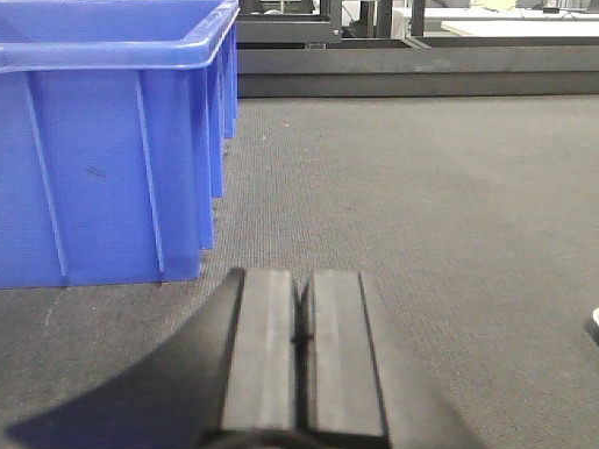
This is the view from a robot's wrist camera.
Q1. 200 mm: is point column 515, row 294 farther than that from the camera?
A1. Yes.

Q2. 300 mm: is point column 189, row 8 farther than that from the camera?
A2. Yes.

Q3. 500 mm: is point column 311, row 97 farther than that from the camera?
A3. Yes.

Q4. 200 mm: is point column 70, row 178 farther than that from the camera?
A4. Yes.

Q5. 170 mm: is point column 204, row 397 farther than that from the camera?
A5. No.

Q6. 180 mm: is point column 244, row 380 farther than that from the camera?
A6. No.

